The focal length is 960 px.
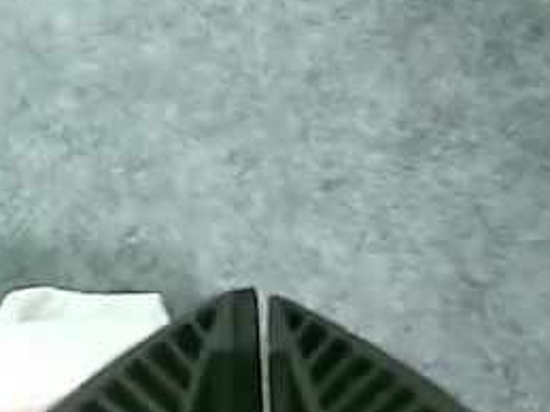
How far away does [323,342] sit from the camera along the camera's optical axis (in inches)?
4.69

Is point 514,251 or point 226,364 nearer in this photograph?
point 226,364

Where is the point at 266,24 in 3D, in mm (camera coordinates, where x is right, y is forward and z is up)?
(-3, 305, 58)

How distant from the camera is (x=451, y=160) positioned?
0.960 feet

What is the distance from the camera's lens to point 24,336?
25.9 centimetres

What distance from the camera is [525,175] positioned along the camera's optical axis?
0.946 ft

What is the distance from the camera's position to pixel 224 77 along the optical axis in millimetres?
306

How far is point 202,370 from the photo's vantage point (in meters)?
0.118

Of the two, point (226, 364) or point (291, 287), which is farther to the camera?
point (291, 287)

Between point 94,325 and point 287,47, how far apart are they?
0.106 m

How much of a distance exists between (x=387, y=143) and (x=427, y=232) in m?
0.030

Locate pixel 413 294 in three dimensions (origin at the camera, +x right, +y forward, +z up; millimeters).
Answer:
(42, 291, -27)

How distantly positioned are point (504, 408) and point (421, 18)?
0.122 m

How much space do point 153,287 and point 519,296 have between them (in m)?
0.112

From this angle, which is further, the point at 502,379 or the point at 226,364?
the point at 502,379

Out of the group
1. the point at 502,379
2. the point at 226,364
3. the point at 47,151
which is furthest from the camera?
the point at 47,151

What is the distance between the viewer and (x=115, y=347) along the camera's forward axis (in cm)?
26.1

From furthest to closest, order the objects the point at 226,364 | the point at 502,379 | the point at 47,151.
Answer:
the point at 47,151 > the point at 502,379 > the point at 226,364

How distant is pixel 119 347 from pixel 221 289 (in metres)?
0.048

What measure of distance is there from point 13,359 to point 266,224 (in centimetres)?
8.6

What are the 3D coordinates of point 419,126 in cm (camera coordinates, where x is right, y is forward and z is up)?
(4.5, 29.5, 2.5)

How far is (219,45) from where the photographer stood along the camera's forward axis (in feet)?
1.008

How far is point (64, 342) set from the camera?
0.258 m
